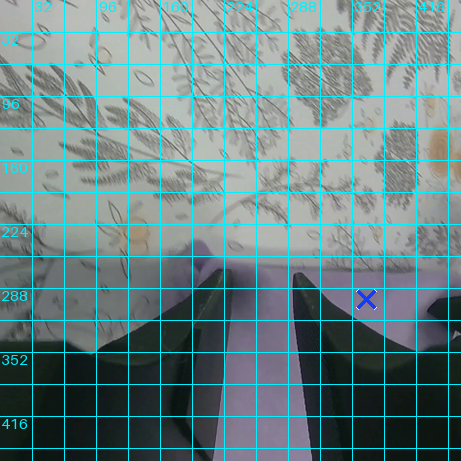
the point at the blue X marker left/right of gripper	Right.
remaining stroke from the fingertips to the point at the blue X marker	4 centimeters.
